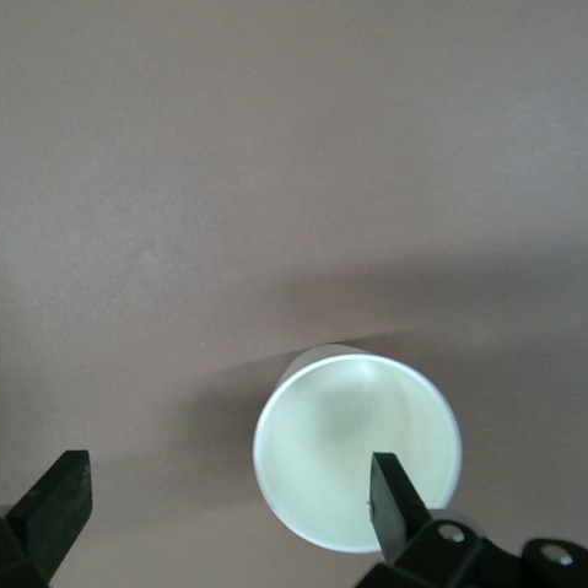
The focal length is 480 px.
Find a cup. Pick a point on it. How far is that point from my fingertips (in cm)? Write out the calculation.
Where the fingertips would meet: at (230, 478), depth ≈ 16.4 cm
Cup: at (343, 404), depth ≈ 25.6 cm
Forward = object depth - fingertip depth = 25.6 - 16.4 = 9.2 cm
Right of the fingertips ≈ 5.5 cm
Down from the fingertips ≈ -0.5 cm
Straight-line distance = sqrt(forward^2 + right^2 + down^2) = sqrt(9.2^2 + 5.5^2 + (-0.5)^2) = 10.7 cm
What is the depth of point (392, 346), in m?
0.255
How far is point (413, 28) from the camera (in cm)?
24.3
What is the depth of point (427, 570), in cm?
9.1
